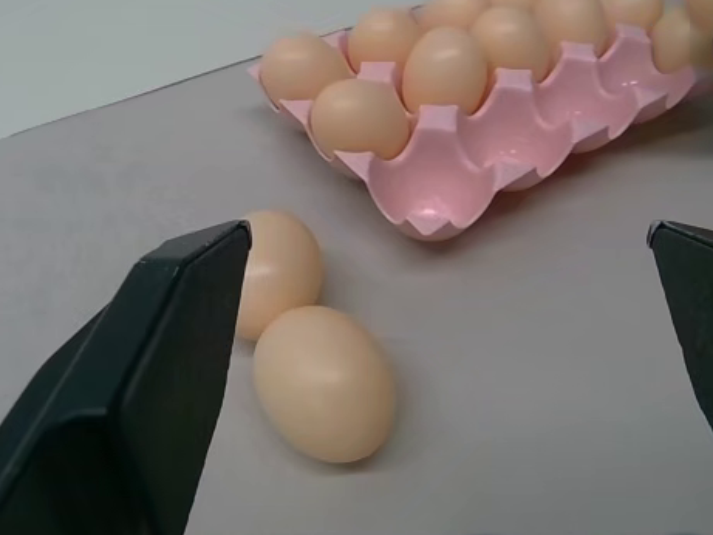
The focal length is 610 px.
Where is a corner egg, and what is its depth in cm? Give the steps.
Pixel: (446, 73)
Endpoints: (404, 68), (488, 71)
Span in pixels = √((488 - 404)² + (71 - 68)²) = 84 px
True span ≈ 3.8 cm
Distance = focal length × true span / span in pixels = 610 × 3.8 / 84 = 27.6 cm
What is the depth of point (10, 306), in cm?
21.6
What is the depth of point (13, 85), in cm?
32.7
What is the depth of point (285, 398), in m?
0.173
